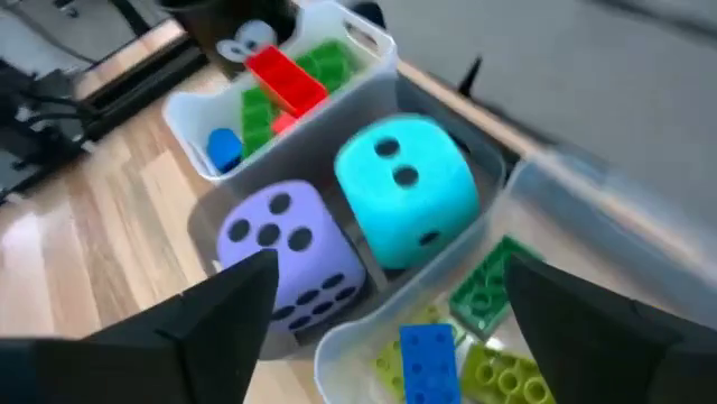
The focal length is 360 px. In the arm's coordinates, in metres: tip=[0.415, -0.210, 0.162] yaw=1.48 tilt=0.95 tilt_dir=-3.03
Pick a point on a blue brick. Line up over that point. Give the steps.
Blue brick: pixel (426, 354)
Where the gripper would land: (436, 349)
Gap right in the image: about -0.006 m
Gap up in the image: about -0.002 m
Image right, in the arm's axes = (cos(yaw), sin(yaw)) = (cos(1.48), sin(1.48)) = (0.091, 0.996)
Image up, in the arm's axes = (-sin(yaw), cos(yaw)) = (-0.996, 0.091)
Move = gap right * image right + gap up * image up = -0.006 * (0.091, 0.996) + (-0.002) * (-0.996, 0.091) = (0.001, -0.006) m
Target = tip + move = (0.415, -0.210) + (0.001, -0.006) = (0.416, -0.216) m
Distance to move = sqrt(0.001^2 + (-0.006)^2) = 0.006 m
Lined up already (within 0.02 m)? 0.006 < 0.02, so yes
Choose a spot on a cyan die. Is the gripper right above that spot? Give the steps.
Cyan die: pixel (409, 192)
Where the gripper would land: (436, 349)
Gap right in the image: about -0.002 m
Gap up in the image: about 0.082 m
Image right, in the arm's axes = (cos(yaw), sin(yaw)) = (cos(1.48), sin(1.48)) = (0.091, 0.996)
Image up, in the arm's axes = (-sin(yaw), cos(yaw)) = (-0.996, 0.091)
Move = gap right * image right + gap up * image up = -0.002 * (0.091, 0.996) + 0.082 * (-0.996, 0.091) = (-0.082, 0.005) m
Target = tip + move = (0.415, -0.210) + (-0.082, 0.005) = (0.333, -0.205) m
Distance to move = sqrt((-0.082)^2 + 0.005^2) = 0.082 m
Lined up (within 0.02 m)? 0.082 >= 0.02, so no
